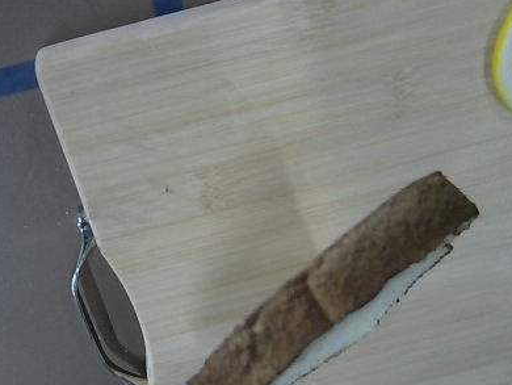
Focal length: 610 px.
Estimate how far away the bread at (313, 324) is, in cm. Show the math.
True span ≈ 2.0 cm
Edge pixels: (282, 287), (337, 353)
Span in pixels = sqrt((337 - 282)^2 + (353 - 287)^2) = 86 px
Distance from the camera = focal length * true span / span in pixels = 610 * 2.0 / 86 = 14.2 cm
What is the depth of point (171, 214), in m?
0.235
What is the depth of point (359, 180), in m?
0.238
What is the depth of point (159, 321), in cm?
26.4
